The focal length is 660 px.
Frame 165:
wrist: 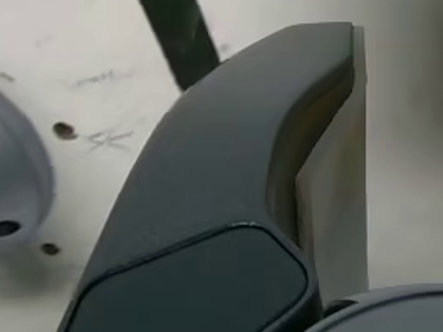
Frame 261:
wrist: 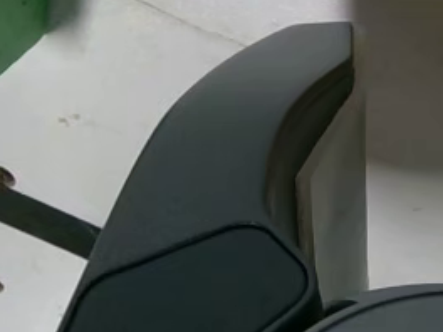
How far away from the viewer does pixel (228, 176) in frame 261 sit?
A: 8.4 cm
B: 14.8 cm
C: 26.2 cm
A
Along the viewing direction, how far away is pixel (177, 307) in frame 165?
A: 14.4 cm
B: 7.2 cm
B
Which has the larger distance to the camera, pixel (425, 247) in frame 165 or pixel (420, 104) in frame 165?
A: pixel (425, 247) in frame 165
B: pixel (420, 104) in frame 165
A
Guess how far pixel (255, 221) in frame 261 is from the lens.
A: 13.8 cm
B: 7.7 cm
B
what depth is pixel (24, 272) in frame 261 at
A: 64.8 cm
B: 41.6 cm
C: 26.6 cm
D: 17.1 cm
C
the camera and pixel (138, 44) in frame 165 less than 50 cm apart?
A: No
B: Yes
B
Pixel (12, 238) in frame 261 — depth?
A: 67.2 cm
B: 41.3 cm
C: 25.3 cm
C
